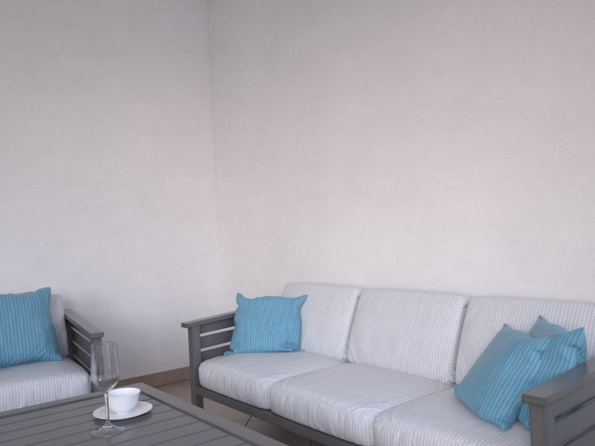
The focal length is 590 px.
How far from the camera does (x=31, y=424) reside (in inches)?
80.1

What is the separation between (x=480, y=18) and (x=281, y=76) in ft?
5.01

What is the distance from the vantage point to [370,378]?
8.55 feet

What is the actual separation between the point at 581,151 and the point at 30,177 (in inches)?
125

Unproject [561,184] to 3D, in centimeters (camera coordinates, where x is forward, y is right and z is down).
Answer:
(244, 108, -16)

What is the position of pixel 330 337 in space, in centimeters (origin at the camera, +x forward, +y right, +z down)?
(316, 18, 61)

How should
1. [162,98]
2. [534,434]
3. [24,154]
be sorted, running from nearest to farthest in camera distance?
[534,434] < [24,154] < [162,98]

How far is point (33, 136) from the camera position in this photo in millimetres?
3819

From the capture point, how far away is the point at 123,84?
4.20 metres

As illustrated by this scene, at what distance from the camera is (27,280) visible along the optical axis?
3.77 metres

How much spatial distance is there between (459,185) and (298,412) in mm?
1292

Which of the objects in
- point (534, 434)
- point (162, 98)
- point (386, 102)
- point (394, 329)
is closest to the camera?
point (534, 434)

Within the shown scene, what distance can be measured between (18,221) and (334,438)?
2.51m

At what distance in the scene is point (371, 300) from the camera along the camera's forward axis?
303cm

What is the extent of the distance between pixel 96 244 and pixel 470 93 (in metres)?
2.63

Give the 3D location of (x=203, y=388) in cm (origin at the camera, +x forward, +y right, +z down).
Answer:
(323, -51, 90)

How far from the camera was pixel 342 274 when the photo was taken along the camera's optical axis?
3.51 metres

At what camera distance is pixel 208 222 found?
458 cm

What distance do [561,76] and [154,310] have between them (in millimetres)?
3063

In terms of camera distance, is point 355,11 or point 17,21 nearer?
point 355,11

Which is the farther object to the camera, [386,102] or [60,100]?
[60,100]

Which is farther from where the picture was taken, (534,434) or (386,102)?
(386,102)

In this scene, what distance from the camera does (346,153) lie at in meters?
3.45
